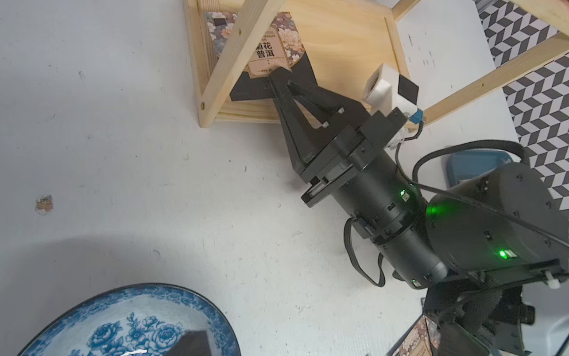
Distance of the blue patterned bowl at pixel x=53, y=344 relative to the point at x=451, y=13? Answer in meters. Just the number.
0.784
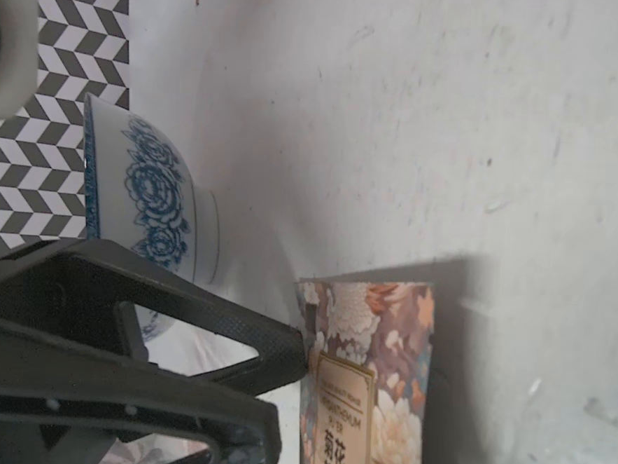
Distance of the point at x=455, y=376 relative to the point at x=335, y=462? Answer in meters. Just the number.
0.041
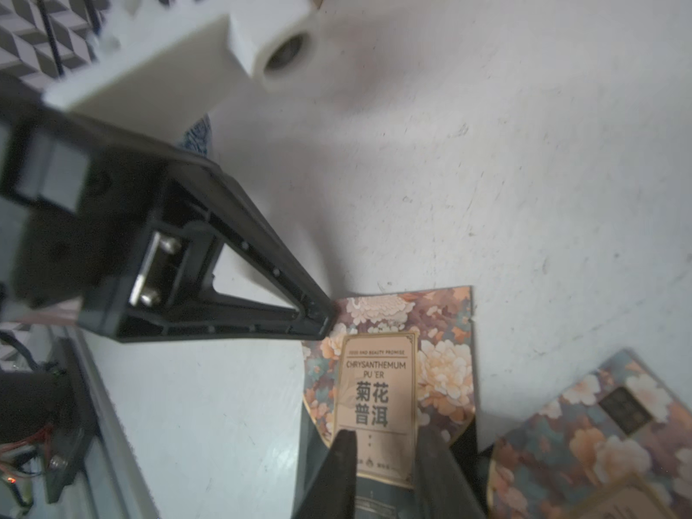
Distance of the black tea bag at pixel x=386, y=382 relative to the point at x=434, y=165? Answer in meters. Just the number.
0.088
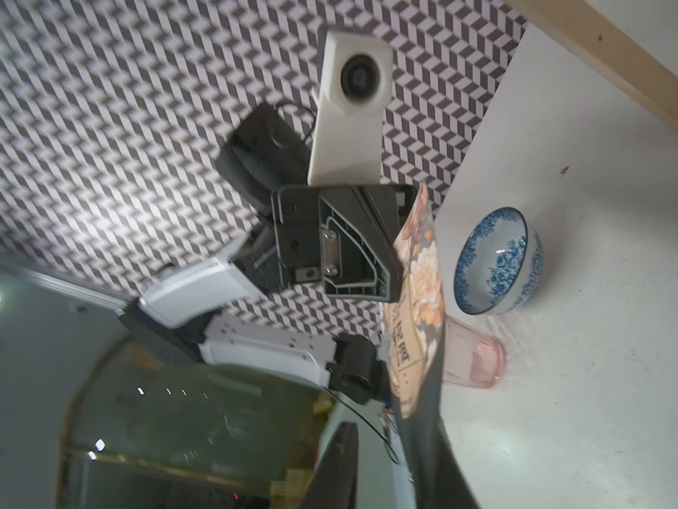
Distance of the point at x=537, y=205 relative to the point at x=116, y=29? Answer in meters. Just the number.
0.796
